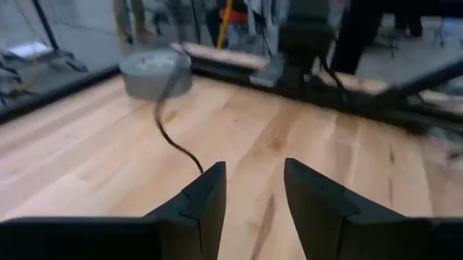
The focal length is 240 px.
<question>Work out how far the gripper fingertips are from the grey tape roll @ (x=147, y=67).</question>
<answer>Around 40.5cm, I'd say.</answer>
